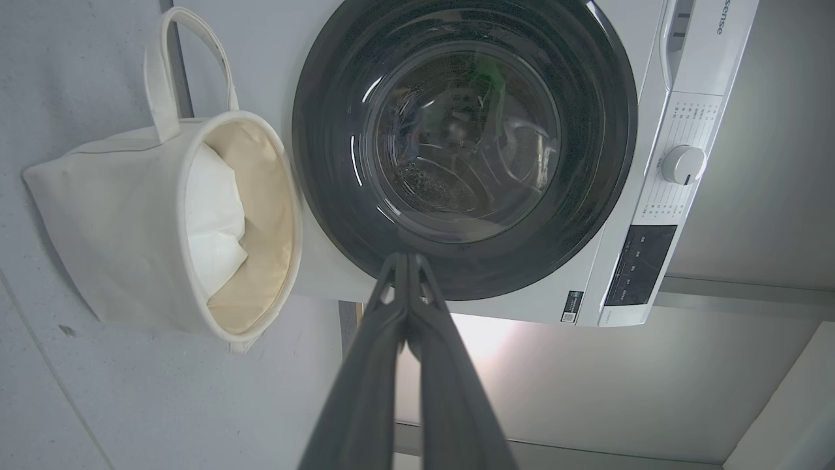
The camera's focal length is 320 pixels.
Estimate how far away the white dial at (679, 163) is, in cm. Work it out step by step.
Actual span ≈ 5.5 cm
Endpoints: (663, 160), (704, 169)
Apparent span = √((704 − 663)² + (169 − 160)²) = 42 px
Distance from the camera = focal length × actual span / apparent span = 320 × 5.5 / 42 = 41.9 cm
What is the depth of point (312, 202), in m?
0.52
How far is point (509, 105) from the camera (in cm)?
47.4
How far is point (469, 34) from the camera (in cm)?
43.3
